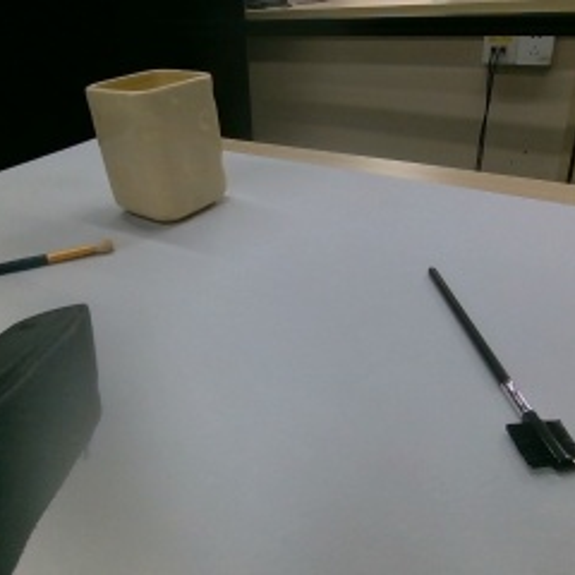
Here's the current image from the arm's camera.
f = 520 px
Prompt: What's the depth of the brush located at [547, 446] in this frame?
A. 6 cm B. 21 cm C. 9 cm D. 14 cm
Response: B. 21 cm

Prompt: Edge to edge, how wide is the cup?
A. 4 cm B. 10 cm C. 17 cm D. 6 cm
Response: B. 10 cm

